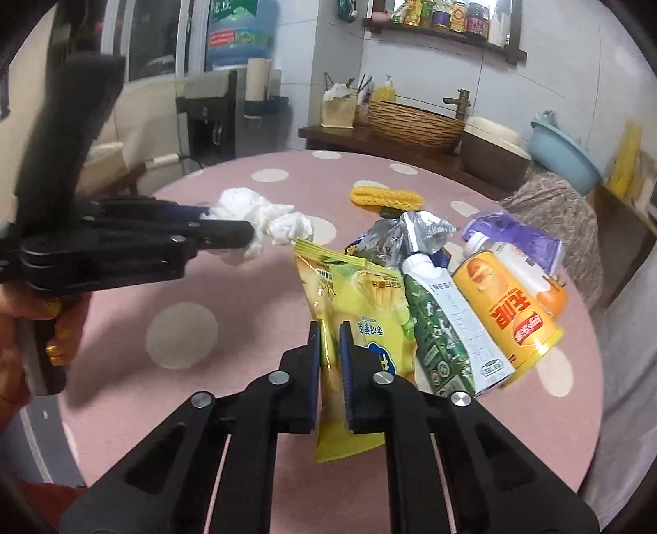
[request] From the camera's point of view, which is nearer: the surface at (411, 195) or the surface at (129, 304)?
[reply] The surface at (129, 304) is the nearer one.
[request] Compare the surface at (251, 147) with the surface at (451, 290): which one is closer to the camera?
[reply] The surface at (451, 290) is the nearer one.
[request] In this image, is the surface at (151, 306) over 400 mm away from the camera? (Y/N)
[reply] N
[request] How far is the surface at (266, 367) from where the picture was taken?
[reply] Around 177 mm.
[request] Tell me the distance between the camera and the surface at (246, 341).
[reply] 192 mm, roughly.
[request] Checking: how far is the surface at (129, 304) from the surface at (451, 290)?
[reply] Somewhere around 304 mm.
